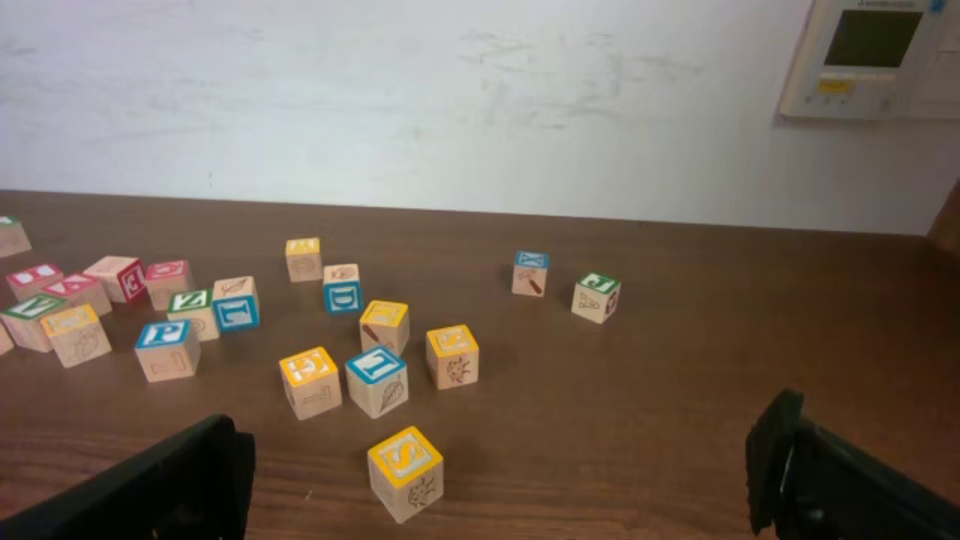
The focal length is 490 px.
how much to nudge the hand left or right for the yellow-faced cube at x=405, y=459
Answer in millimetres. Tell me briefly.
Roughly 38 mm left.
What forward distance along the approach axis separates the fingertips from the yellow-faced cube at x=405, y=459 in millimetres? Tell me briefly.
The yellow-faced cube at x=405, y=459 is 120 mm ahead.
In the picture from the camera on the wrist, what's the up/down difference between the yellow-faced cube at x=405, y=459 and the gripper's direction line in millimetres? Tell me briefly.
Should be 128 mm down.
